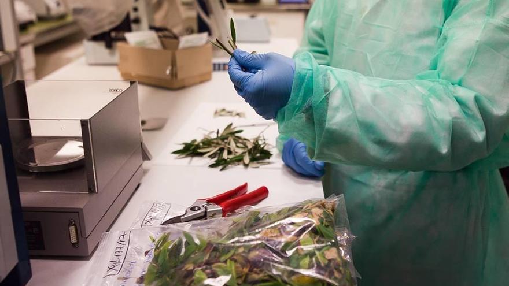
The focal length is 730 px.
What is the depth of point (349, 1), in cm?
149.0
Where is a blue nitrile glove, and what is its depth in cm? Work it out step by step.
Location: (262, 80)
Endpoints: (233, 51), (286, 103)
Size in the image = sqrt((286 - 233)**2 + (103 - 51)**2) = 74 px
Actual size ~ 12.2 cm
Depth = focal length * actual size / size in the image = 730 * 12.2 / 74 = 120.4 cm
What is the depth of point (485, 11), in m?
1.235
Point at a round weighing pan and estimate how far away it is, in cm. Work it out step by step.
Location: (50, 154)
Endpoints: (15, 156), (84, 152)
Size in the image = sqrt((84 - 15)**2 + (156 - 152)**2) = 69 px
Actual size ~ 12.5 cm
Depth = focal length * actual size / size in the image = 730 * 12.5 / 69 = 132.2 cm
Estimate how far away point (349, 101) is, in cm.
120.1
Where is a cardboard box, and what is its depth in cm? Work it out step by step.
Location: (166, 64)
Endpoints: (119, 63), (211, 65)
Size in the image = sqrt((211 - 119)**2 + (65 - 63)**2) = 92 px
Actual size ~ 27.5 cm
Depth = focal length * actual size / size in the image = 730 * 27.5 / 92 = 218.2 cm
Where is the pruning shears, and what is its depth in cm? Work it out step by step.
Location: (220, 204)
Endpoints: (162, 223), (267, 189)
Size in the image = sqrt((267 - 162)**2 + (223 - 189)**2) = 110 px
Actual size ~ 20.0 cm
Depth = focal length * actual size / size in the image = 730 * 20.0 / 110 = 132.7 cm
